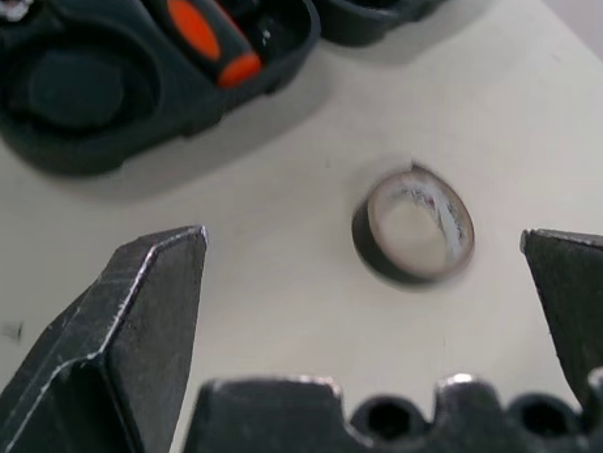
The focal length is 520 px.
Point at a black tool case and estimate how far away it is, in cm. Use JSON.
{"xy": [84, 84], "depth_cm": 19.4}
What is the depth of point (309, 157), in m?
0.229
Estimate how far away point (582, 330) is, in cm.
8.3
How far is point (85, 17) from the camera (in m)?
0.200
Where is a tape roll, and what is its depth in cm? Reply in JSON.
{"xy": [418, 186], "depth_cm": 23.6}
